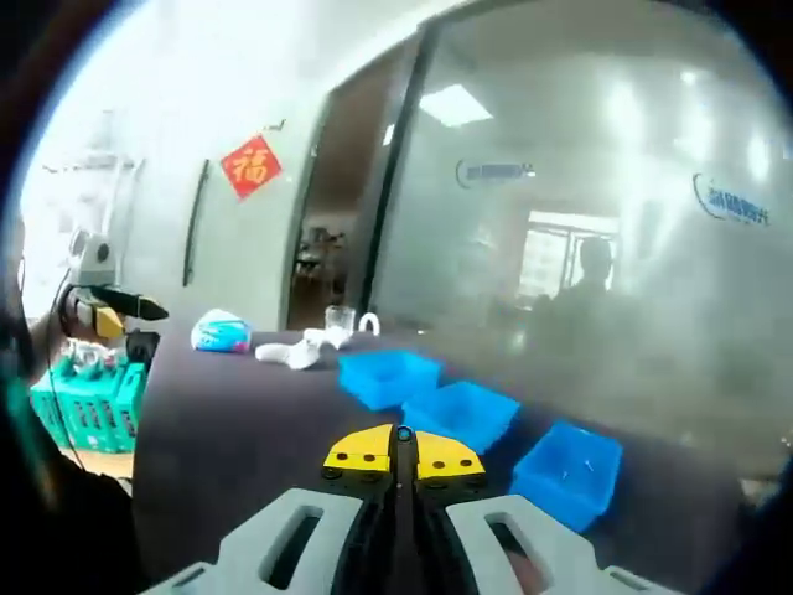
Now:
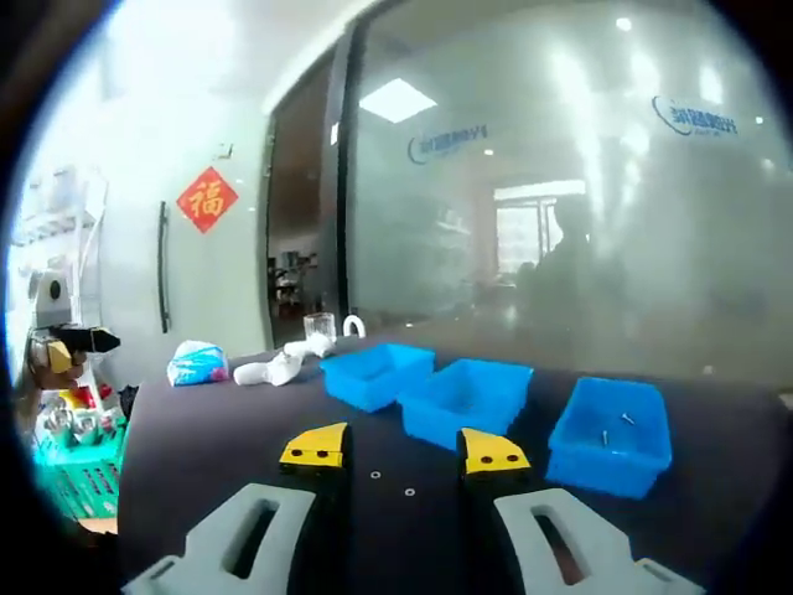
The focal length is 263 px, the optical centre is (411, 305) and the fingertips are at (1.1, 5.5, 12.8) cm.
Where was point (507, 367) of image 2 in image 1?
[498, 397]
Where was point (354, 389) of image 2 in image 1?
[365, 387]
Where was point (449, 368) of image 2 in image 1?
[449, 387]
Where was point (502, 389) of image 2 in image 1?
[490, 416]
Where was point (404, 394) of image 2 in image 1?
[408, 402]
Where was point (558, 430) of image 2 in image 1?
[524, 462]
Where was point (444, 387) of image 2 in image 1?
[442, 402]
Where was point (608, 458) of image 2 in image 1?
[562, 492]
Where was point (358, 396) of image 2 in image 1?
[367, 394]
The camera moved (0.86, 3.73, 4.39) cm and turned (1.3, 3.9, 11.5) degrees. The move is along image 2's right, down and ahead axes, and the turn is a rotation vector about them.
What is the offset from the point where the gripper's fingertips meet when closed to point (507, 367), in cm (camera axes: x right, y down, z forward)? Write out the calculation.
In image 1: (498, 397)
Lens distortion: too large to triangulate
Depth ≈ 35.5 cm
Right of the camera ≈ 13.9 cm
Down from the camera ≈ 8.9 cm
Offset = (right, down, depth) − fingertips = (13.9, 8.9, 35.5) − (1.1, 5.5, 12.8) = (12.8, 3.4, 22.7) cm
Would closing now pinch that exact spot? no
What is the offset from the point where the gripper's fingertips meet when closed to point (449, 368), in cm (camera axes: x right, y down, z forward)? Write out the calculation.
In image 1: (449, 387)
Lens distortion: small
With the camera's turn undone = (449, 387) rotated by (-1.3, -3.9, -11.5) degrees = (447, 385)
Shift in y = 385 − 368 = 17 px
Pixels from centre = 385 − 305 = 80 px
Depth = (focal length × move down − pixels from centre × move ahead) / shift = (263 × 3.73 − 80 × 4.39) / 17 = (980.99 − 351.2) / 17 = 629.79 / 17 = 37.0 cm
Right of the camera ≈ 5.5 cm
Down from the camera ≈ 9.1 cm
Offset = (right, down, depth) − fingertips = (5.5, 9.1, 37.0) − (1.1, 5.5, 12.8) = (4.4, 3.6, 24.2) cm
Would closing now pinch that exact spot? no
